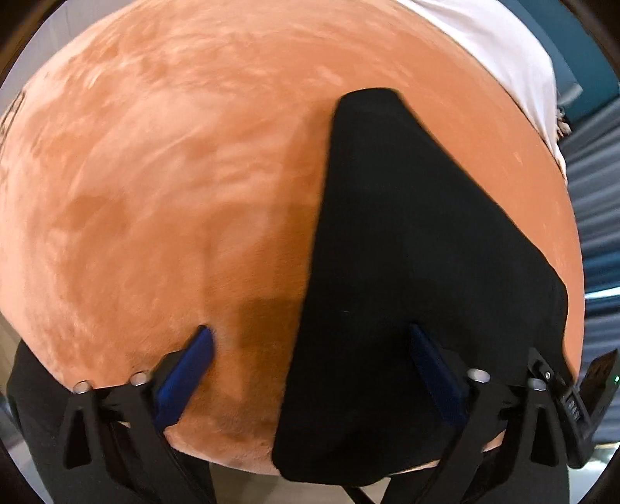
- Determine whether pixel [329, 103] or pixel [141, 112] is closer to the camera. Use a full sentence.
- In this photo, of pixel [329, 103] and pixel [141, 112], the one closer to the camera is pixel [141, 112].
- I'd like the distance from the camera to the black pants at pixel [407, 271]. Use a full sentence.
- The camera sees the black pants at pixel [407, 271] at a depth of 13.2 cm.
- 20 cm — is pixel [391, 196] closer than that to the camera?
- yes
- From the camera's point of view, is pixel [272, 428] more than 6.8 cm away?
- yes
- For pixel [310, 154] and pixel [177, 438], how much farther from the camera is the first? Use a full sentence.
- The extra depth of pixel [310, 154] over pixel [177, 438] is 5.3 cm.
